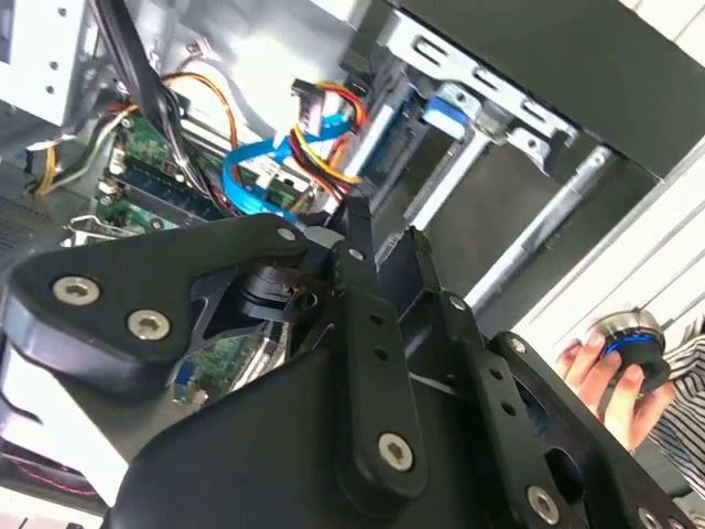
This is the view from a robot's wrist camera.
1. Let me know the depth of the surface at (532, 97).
15.8 cm
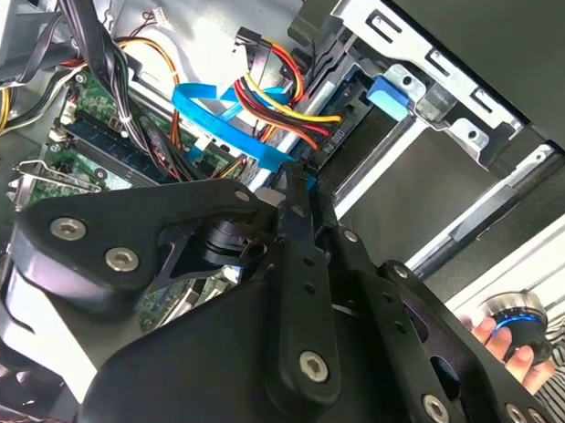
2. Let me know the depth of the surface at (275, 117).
15.1 cm
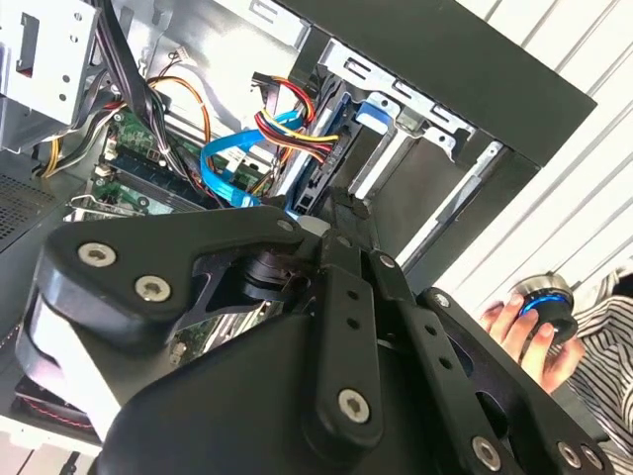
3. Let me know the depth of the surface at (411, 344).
9.0 cm
